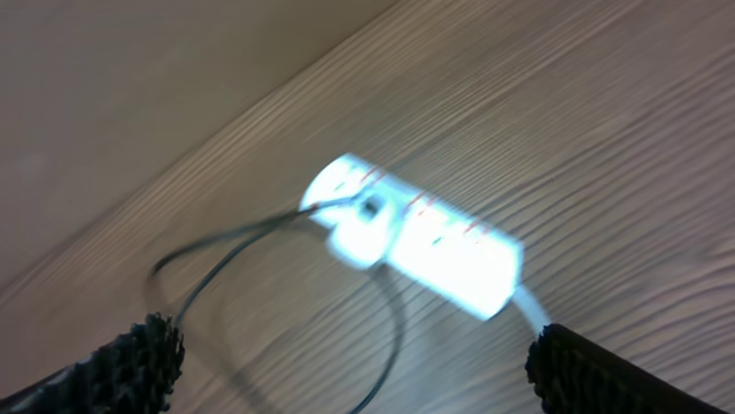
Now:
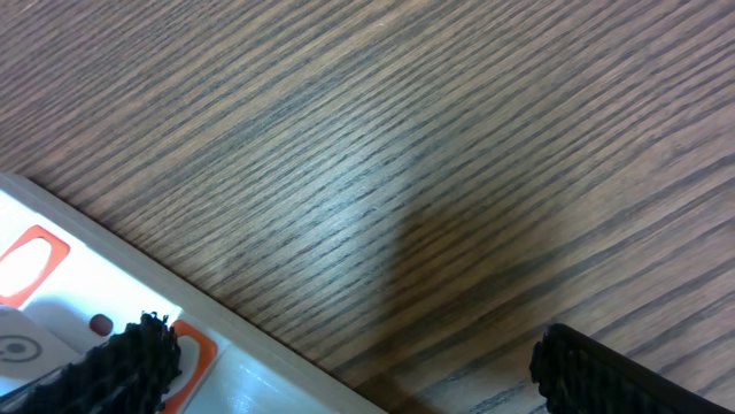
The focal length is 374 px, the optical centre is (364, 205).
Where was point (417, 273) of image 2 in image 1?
[493, 185]
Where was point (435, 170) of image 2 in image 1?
[498, 152]
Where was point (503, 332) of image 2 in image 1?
[524, 202]
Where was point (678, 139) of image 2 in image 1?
[582, 138]
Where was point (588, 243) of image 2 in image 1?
[552, 172]
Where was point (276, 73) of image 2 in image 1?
[441, 124]
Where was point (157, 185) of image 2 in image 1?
[400, 162]
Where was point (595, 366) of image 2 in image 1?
on the gripper
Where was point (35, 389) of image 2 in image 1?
on the gripper
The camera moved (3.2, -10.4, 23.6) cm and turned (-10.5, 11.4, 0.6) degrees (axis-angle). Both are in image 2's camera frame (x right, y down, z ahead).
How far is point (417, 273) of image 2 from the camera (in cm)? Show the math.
In image 1: (493, 185)
Lens distortion: small
Without the rotation = (493, 185) rotated by (10.5, -11.4, -0.6) degrees = (416, 116)
Parallax in y = 116 - 273 = -157 px
Pixels from centre = 116 - 205 = -89 px
Depth = (focal length · move down - pixels from centre · move ahead) / parallax = (374 · (-10.4) - (-89) · 23.6) / (-157) = (-3889.6 - (-2100.4)) / (-157) = -1789.2 / (-157) = 11.4 cm
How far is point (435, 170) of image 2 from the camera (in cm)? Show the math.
In image 1: (498, 152)
Lens distortion: small
Without the rotation = (498, 152) rotated by (10.5, -11.4, -0.6) degrees = (421, 83)
Parallax in y = 83 - 170 = -87 px
Pixels from centre = 83 - 205 = -122 px
Depth = (focal length · move down - pixels from centre · move ahead) / parallax = (374 · (-10.4) - (-122) · 23.6) / (-87) = (-3889.6 - (-2879.2)) / (-87) = -1010.4 / (-87) = 11.6 cm
